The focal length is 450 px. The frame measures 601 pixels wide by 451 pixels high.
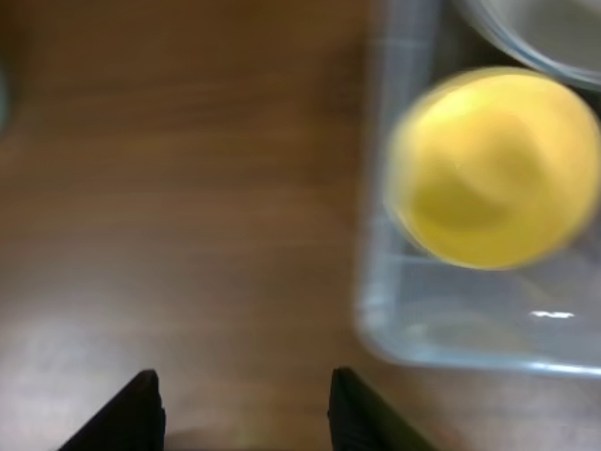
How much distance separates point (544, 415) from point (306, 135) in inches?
11.90

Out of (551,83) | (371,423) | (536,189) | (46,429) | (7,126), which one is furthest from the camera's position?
(46,429)

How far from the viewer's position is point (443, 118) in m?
0.318

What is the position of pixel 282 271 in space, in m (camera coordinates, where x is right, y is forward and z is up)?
(-0.016, 0.371, -0.038)

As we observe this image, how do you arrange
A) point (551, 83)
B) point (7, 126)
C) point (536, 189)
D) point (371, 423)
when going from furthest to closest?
point (7, 126)
point (536, 189)
point (551, 83)
point (371, 423)

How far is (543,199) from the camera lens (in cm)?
32.4

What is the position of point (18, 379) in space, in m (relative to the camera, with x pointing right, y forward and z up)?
(-0.270, 0.401, -0.148)

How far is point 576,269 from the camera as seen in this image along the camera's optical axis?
36.3 centimetres

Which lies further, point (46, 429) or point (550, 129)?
point (46, 429)

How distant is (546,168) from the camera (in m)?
0.324

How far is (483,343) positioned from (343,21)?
0.273 meters

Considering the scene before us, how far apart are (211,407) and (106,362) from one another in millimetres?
105

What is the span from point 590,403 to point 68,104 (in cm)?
48.7

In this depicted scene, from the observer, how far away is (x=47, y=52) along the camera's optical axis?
0.340 meters

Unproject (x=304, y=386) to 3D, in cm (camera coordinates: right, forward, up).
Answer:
(0.3, 39.2, -14.0)

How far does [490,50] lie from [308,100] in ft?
0.429

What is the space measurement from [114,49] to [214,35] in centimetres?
8.0

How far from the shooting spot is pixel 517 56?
315 mm

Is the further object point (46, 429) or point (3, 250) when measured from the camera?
point (46, 429)

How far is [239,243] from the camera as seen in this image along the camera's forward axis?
367mm

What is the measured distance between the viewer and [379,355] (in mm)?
384

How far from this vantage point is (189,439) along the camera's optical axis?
1.336 ft

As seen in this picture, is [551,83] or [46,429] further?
[46,429]
